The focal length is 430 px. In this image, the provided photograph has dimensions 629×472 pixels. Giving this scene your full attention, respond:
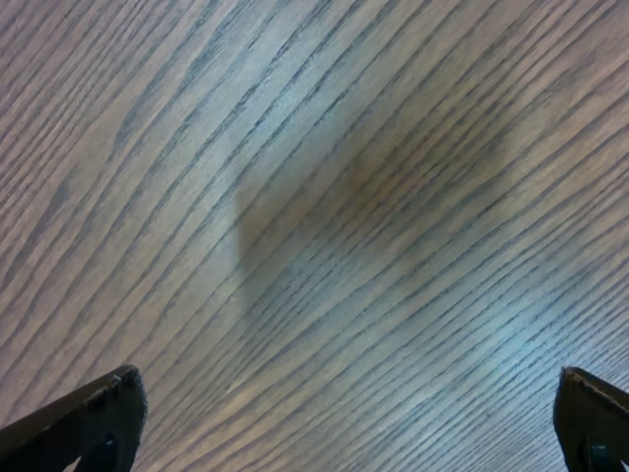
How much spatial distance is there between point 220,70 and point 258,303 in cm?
10.4

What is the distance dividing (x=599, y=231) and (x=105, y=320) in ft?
0.767

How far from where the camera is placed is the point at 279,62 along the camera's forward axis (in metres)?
0.175

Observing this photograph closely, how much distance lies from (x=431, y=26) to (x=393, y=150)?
0.166 ft

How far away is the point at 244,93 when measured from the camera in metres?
0.180

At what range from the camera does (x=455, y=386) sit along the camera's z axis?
20.4 cm

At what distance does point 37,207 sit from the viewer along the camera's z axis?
0.661 ft

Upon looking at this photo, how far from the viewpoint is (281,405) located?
216 mm

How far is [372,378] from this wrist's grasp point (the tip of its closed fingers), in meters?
0.120

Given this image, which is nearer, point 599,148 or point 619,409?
point 619,409

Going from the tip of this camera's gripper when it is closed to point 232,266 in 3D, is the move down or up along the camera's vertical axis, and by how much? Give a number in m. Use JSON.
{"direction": "up", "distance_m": 0.020}

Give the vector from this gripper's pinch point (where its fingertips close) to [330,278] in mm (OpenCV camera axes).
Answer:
(1, -15, 102)

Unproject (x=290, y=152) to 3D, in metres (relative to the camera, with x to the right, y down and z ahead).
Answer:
(-0.010, -0.036, 0.184)

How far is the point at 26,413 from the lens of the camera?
0.231m

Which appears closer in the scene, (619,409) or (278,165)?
(619,409)

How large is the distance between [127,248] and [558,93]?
20.0 cm

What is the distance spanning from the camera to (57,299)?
0.697 ft

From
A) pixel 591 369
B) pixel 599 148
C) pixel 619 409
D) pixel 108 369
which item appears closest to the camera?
pixel 619 409

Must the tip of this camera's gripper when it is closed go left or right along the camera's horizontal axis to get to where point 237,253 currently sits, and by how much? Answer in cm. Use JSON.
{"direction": "left", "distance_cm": 4.2}

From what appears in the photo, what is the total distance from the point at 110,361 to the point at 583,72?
0.829 ft

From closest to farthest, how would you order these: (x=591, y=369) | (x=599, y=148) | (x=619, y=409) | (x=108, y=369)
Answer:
(x=619, y=409) < (x=599, y=148) < (x=591, y=369) < (x=108, y=369)

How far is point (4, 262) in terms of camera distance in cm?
21.0

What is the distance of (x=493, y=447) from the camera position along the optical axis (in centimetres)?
21.1

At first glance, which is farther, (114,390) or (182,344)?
(182,344)

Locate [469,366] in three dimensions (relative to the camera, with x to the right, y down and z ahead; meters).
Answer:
(0.076, 0.063, 0.201)

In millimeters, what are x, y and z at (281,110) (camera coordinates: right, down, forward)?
(-14, -53, 180)

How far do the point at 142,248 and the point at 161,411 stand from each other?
3.39 inches
